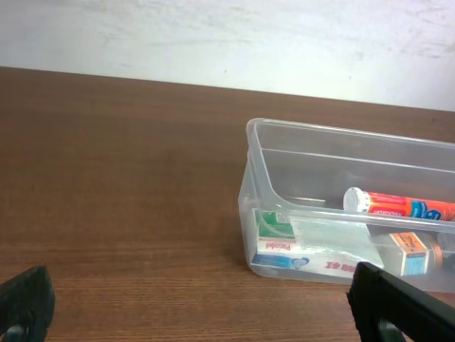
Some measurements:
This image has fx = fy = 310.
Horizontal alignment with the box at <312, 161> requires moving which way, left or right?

right

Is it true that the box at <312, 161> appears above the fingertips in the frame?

yes

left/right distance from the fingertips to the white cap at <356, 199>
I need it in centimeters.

right 17.5 centimeters

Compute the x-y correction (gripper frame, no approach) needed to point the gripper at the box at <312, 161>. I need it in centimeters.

right 11.8 centimeters, down 6.6 centimeters

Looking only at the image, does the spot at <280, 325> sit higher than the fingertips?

no

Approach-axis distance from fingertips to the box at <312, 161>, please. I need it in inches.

9.3 inches

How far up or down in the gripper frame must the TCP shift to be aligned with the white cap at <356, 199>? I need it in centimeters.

down 11.1 centimeters

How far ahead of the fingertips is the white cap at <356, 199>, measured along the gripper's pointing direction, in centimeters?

23.3 centimeters

